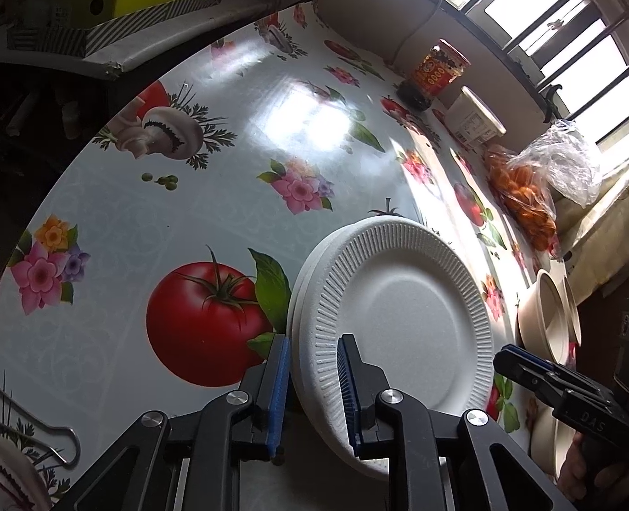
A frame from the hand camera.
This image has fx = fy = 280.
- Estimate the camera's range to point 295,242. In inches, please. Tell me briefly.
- Seen from the camera, point 295,242 lies at a depth of 7 inches.
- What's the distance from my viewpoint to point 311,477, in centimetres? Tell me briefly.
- The range from the camera to point 311,477 is 12 centimetres.
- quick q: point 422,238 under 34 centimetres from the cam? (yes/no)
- Yes.
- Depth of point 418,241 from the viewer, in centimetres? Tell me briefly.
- Point 418,241 appears at a camera distance of 20 centimetres.
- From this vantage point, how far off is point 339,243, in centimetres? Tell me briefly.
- Point 339,243 is at a depth of 16 centimetres.
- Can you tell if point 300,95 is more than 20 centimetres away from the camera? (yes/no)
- Yes.
